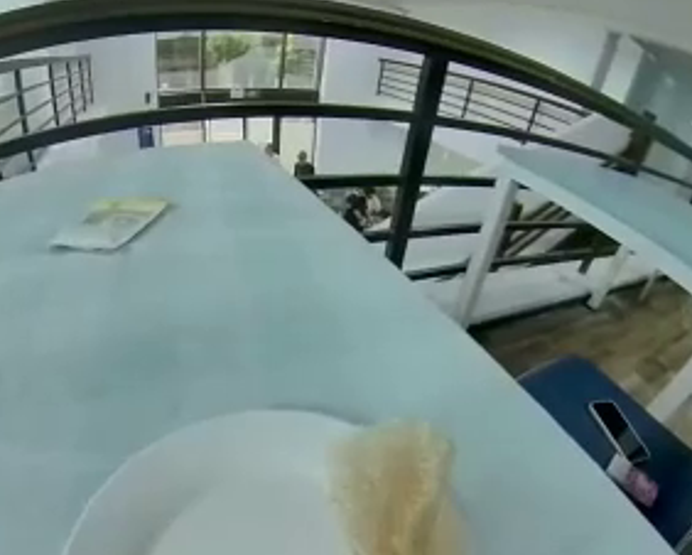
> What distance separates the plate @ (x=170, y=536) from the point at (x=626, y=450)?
roughly 0.734 m
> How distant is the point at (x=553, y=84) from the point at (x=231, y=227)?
Approximately 1.190 m.
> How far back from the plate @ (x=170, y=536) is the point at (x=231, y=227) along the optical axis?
The gap is 0.229 m.
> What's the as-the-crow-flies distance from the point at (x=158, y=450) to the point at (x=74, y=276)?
0.196 m
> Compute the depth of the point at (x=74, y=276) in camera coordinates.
The camera is 0.261 m from the point at (x=74, y=276).
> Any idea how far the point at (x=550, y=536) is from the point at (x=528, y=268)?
1.857 m
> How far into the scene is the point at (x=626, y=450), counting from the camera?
0.506 m from the camera.
